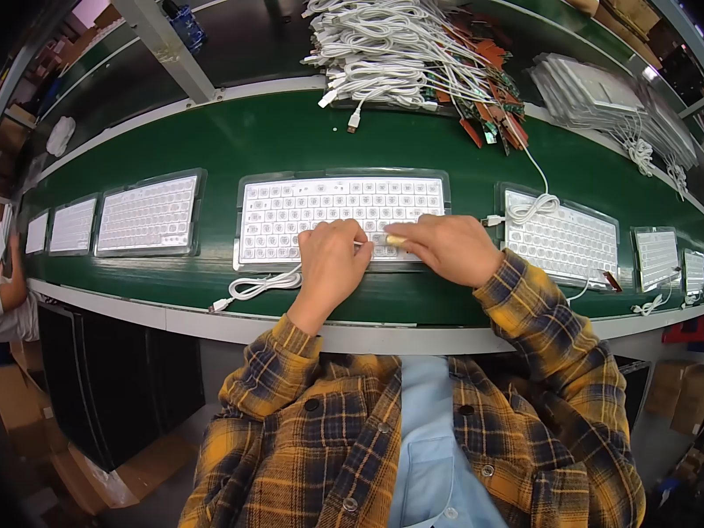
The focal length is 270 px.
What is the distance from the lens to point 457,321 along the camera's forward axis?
0.394 meters

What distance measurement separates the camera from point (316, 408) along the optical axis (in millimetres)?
223

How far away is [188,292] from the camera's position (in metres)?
0.384

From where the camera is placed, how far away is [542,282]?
258mm

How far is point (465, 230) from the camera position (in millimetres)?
274

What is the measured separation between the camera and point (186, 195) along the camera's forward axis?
1.331 feet

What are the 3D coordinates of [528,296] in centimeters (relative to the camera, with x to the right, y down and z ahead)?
(18.7, 3.4, 24.3)

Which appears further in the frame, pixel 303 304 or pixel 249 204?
pixel 249 204

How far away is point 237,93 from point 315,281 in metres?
0.429

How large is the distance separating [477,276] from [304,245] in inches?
8.35

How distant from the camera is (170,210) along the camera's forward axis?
404 millimetres

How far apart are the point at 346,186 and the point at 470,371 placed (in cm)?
31.5

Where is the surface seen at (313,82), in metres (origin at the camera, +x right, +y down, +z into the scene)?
(-0.075, -0.338, 0.420)

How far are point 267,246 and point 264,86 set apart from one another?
32.4 cm

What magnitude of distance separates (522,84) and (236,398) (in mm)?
773

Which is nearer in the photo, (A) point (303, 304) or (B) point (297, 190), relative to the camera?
(A) point (303, 304)

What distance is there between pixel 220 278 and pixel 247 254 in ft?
0.203

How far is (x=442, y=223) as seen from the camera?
284mm

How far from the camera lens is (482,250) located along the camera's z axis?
264mm

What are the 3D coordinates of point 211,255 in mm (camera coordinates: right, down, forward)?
(-237, -16, 414)

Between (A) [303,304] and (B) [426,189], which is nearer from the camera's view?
(A) [303,304]
